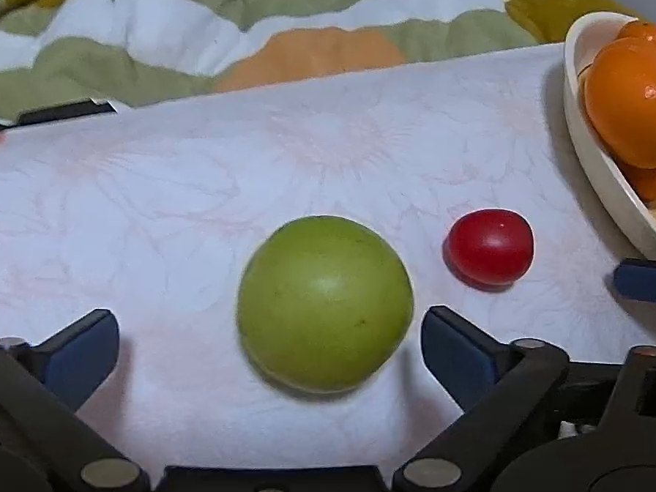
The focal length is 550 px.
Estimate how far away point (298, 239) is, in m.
0.15
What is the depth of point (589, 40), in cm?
27.3
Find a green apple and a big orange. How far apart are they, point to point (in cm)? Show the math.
Green apple: at (323, 302), depth ≈ 14.5 cm
Big orange: at (637, 100), depth ≈ 19.1 cm
Gap across the image ≈ 15.5 cm
Depth gap = 19.1 − 14.5 = 4.6 cm
Total distance = √(gap across the image² + depth gap²) = √(15.5² + 4.6²) = 16.2 cm
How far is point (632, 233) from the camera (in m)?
0.22
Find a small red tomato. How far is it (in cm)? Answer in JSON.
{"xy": [490, 245], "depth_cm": 19.4}
